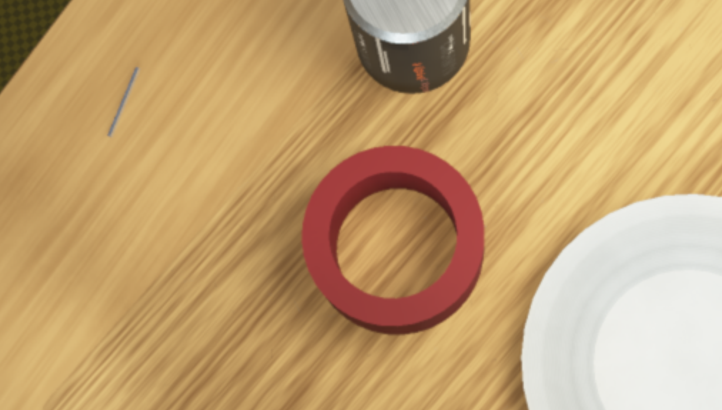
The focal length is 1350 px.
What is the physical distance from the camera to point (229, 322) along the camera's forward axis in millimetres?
844

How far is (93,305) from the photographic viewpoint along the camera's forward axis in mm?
854

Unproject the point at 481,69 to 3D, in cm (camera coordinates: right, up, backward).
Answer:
(7.7, 8.7, -86.3)

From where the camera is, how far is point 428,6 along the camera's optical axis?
759 millimetres

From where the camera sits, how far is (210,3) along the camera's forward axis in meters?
0.889

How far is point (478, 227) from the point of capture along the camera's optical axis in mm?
794

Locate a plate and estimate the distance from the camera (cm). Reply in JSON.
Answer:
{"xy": [697, 362], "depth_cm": 81.1}

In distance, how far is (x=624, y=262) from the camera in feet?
2.693

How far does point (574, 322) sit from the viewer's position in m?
0.816

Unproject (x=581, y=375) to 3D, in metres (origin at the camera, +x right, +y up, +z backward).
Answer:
(0.133, -0.102, -0.812)

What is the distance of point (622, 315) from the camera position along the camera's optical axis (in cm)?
82.0
